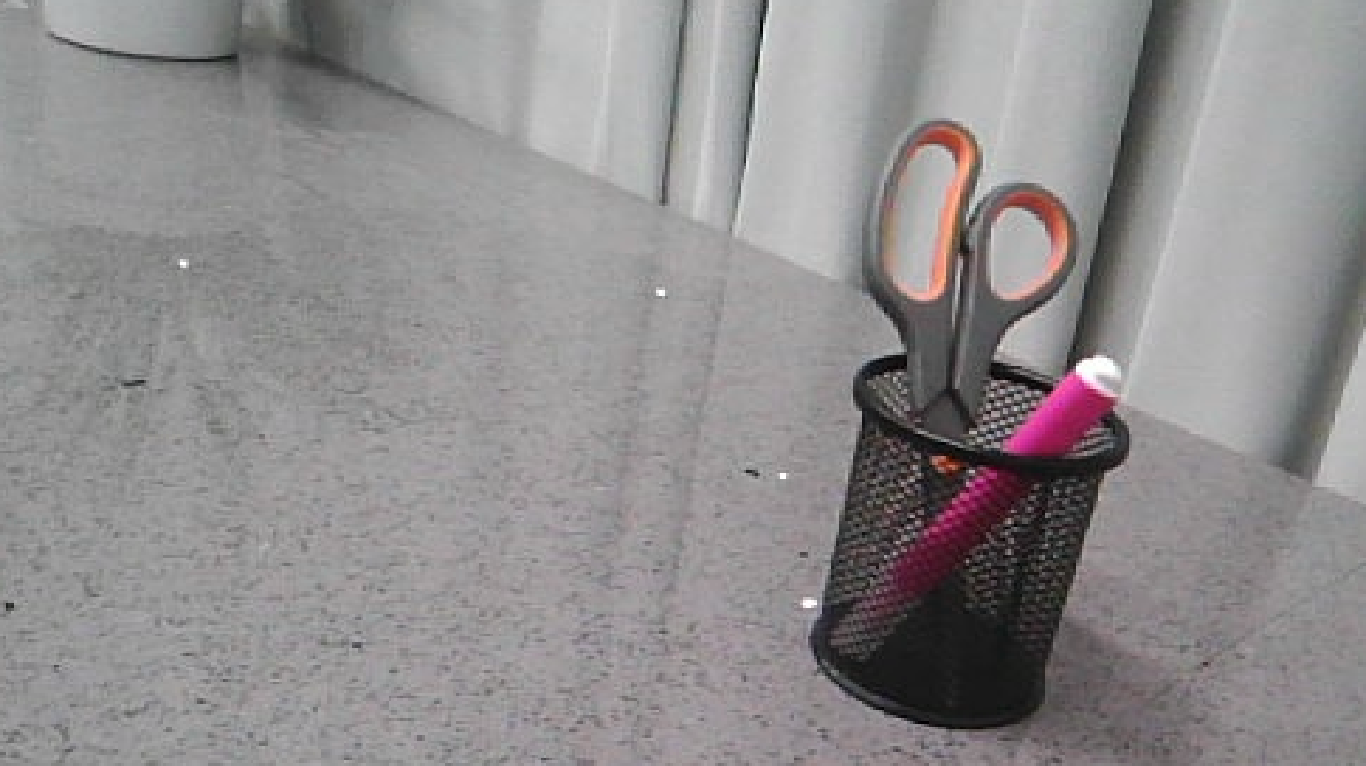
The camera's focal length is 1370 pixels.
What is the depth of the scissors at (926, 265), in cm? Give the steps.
Real span ≈ 5.9 cm
Edges: (869, 229), (1016, 323)
Span in the image = √((1016 - 869)² + (323 - 229)²) = 174 px
Depth = focal length · real span / span in the image = 1370 · 5.9 / 174 = 46.5 cm
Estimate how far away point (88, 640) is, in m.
0.389
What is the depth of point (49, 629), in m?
0.391
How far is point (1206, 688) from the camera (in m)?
0.494
